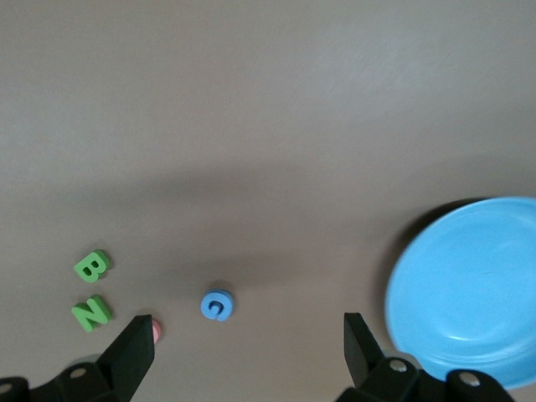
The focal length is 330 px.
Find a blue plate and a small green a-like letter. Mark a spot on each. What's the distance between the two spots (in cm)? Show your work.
Blue plate: pixel (461, 303), depth ≈ 32.5 cm
Small green a-like letter: pixel (94, 313), depth ≈ 33.6 cm
Difference in the image plane ≈ 37.7 cm
Depth difference = 33.6 - 32.5 = 1.1 cm
Straight-line distance = √(difference in the image plane² + depth difference²) = √(37.7² + 1.1²) = 37.7 cm
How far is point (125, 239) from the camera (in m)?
0.325
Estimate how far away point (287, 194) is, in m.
0.311
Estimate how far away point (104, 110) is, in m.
0.299
